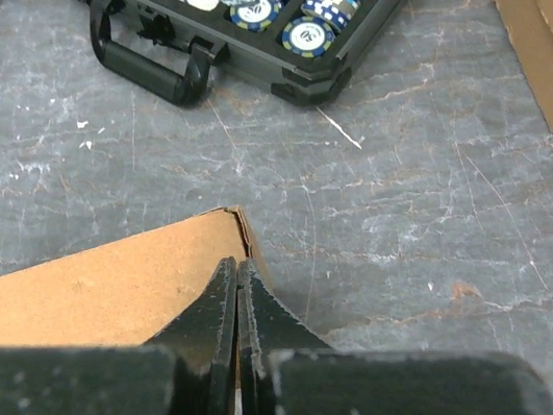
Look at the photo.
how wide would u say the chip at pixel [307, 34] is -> 4 cm
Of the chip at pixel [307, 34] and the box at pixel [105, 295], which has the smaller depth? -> the box
